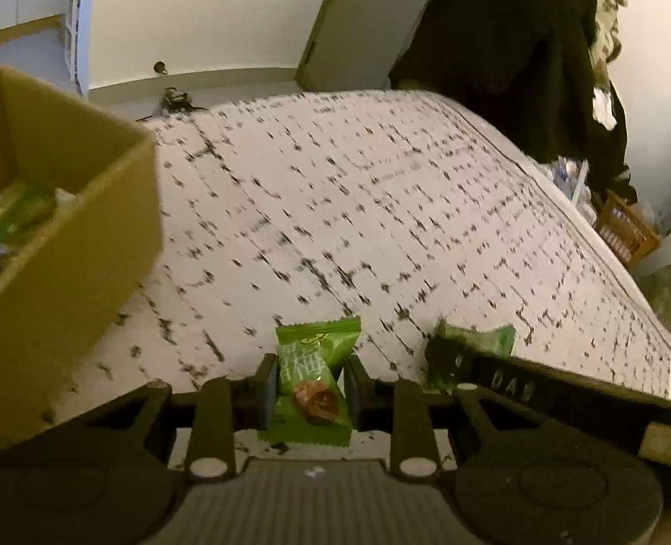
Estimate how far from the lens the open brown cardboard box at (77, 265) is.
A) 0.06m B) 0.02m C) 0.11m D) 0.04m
C)

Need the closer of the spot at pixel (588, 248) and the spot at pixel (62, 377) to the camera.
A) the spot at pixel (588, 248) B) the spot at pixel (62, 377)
B)

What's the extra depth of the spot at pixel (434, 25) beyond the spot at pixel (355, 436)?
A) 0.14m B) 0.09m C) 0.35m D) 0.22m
C)

